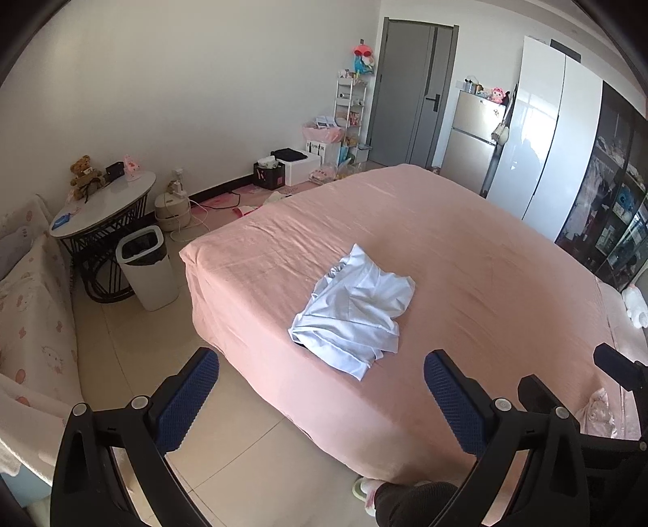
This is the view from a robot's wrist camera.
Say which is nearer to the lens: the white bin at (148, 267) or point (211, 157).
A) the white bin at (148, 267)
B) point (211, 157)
A
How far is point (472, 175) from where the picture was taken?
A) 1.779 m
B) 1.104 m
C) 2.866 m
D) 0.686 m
A
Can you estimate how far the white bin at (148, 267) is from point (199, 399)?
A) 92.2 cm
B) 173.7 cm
A
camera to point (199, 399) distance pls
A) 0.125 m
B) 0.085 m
B
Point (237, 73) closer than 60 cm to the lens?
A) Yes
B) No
B
